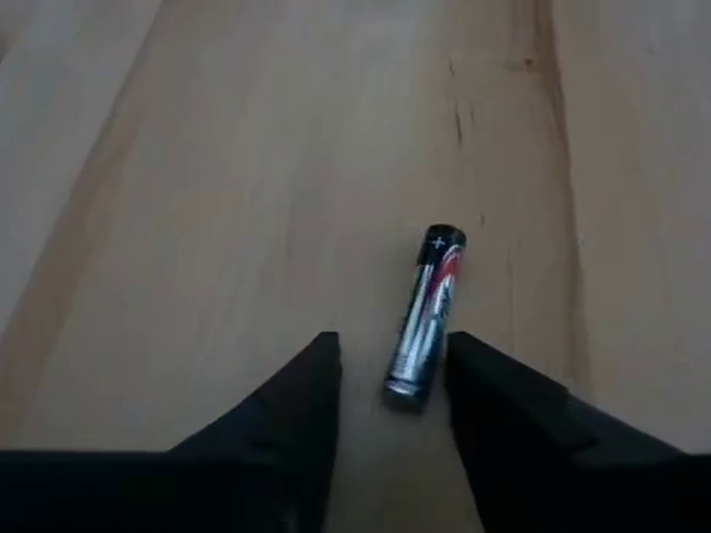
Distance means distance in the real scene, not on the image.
The distance of pixel x=642, y=319 from pixel x=89, y=138 is about 14 cm.
The z-distance from the camera to pixel x=434, y=495 is 9 cm.
From the camera, pixel x=279, y=107 is more distant than pixel x=473, y=453 by 4 cm.
Looking at pixel x=89, y=138 and pixel x=642, y=319, the camera sits closer to pixel x=642, y=319.
The estimated depth of pixel x=199, y=54 from the camera is 14 cm.
Seen from the camera, pixel x=688, y=65 lies at a depth of 13 cm.
